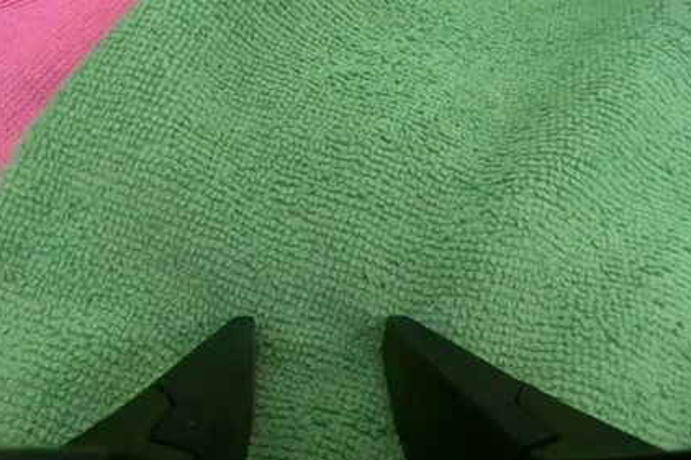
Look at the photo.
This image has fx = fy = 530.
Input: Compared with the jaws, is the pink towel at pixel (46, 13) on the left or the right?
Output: left
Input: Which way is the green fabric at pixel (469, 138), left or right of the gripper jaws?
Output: right
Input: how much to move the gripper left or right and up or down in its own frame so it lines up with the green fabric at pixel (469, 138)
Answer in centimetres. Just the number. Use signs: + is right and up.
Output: [3.7, 3.4]
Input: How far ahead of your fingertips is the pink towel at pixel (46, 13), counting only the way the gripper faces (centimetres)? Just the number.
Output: 6.9
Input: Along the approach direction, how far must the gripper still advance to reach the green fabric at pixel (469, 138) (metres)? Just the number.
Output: 0.037
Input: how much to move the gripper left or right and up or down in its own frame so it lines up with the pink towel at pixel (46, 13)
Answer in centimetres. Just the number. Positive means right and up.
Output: [-7.7, 6.5]
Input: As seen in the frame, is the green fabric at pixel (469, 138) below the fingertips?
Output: no
